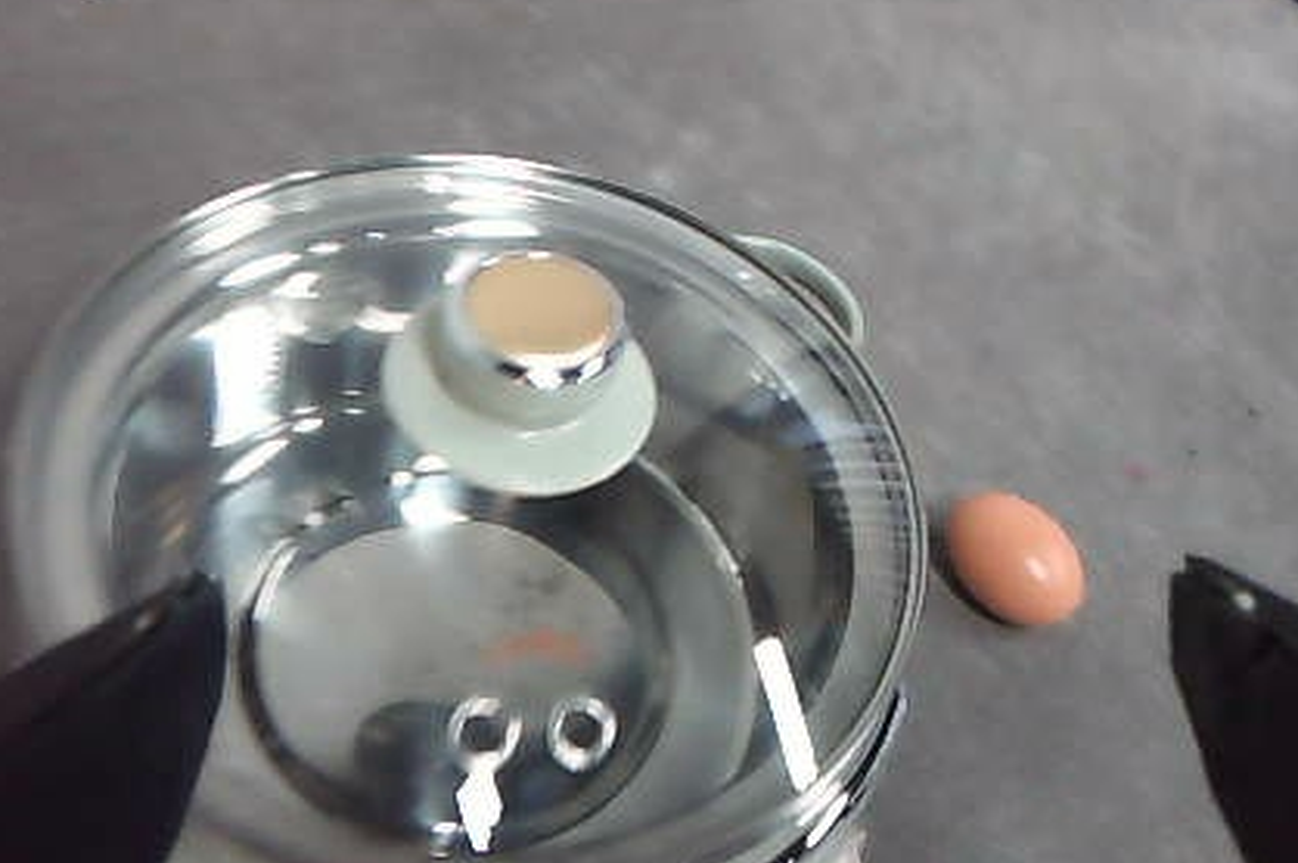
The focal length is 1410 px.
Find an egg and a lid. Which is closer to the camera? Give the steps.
Egg: at (1020, 566), depth ≈ 54.3 cm
Lid: at (535, 482), depth ≈ 34.4 cm
Comparison: 34.4 < 54.3
Closer to the camera: lid
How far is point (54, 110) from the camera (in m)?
0.630
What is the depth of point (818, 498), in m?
0.435
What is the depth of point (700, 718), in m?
0.450
